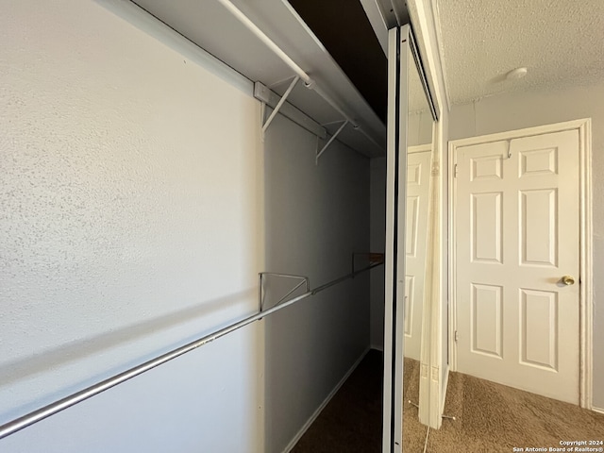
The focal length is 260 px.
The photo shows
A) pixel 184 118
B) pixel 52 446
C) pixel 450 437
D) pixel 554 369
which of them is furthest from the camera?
pixel 554 369

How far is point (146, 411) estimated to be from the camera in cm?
92

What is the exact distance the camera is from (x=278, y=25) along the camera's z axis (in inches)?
38.3

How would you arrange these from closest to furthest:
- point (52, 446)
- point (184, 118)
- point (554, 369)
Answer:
point (52, 446) < point (184, 118) < point (554, 369)

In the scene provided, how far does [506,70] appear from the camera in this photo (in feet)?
6.08

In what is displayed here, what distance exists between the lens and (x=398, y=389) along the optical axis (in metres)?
0.91

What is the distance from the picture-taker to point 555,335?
205 cm

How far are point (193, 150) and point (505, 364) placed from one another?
9.46 ft

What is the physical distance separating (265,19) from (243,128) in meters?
0.48

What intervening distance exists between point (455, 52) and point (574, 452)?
257 centimetres

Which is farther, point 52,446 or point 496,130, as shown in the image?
point 496,130

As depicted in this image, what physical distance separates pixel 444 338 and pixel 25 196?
2.56 metres

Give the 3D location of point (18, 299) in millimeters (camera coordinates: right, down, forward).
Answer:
(-710, 183, 656)

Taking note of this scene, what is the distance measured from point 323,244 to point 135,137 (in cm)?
145

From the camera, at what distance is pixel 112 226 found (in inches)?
32.9

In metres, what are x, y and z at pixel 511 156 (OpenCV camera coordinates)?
(1.76, -0.59, 2.21)

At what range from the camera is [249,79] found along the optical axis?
1332 mm

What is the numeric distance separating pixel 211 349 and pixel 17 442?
0.60 m

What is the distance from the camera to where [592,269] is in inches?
76.1

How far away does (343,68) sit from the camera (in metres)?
1.65

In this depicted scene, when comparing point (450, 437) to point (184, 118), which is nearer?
point (184, 118)

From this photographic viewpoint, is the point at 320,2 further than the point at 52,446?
Yes

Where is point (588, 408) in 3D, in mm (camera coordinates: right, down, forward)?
(2104, 1335, 1925)
